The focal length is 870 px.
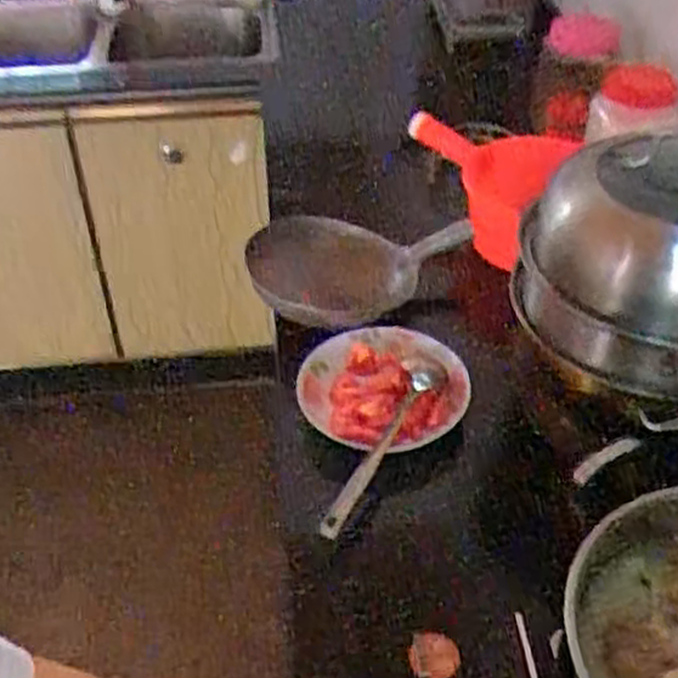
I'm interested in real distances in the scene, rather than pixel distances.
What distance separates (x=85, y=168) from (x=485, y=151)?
3.058 ft

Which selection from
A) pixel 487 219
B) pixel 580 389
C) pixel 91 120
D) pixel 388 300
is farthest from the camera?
pixel 91 120

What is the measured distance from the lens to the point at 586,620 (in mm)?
585

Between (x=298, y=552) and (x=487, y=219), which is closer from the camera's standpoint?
(x=298, y=552)

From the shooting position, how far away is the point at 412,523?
85.4 centimetres

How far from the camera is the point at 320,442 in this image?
875 mm

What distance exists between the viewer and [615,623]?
58.9 centimetres

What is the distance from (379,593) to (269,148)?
118.8cm

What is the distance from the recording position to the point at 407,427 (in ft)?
2.846

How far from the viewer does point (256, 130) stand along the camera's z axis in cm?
173.6

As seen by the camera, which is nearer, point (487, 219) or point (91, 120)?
point (487, 219)

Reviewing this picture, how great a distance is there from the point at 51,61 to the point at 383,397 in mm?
1039

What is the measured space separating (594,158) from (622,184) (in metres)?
0.046

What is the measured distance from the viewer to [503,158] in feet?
3.967

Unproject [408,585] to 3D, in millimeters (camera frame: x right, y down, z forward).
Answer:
(67, 235, 839)

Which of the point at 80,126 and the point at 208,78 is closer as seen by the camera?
the point at 208,78

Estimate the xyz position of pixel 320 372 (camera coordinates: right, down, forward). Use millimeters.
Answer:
(-19, 34, 902)

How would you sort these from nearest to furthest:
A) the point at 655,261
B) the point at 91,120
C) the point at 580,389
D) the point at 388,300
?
1. the point at 655,261
2. the point at 580,389
3. the point at 388,300
4. the point at 91,120

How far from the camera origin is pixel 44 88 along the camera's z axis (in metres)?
1.567

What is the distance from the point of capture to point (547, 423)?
82.5 cm

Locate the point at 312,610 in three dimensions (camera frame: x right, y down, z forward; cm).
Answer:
(-2.5, 26.2, 85.1)

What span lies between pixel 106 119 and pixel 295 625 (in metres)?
1.090

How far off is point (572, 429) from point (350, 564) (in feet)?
0.816
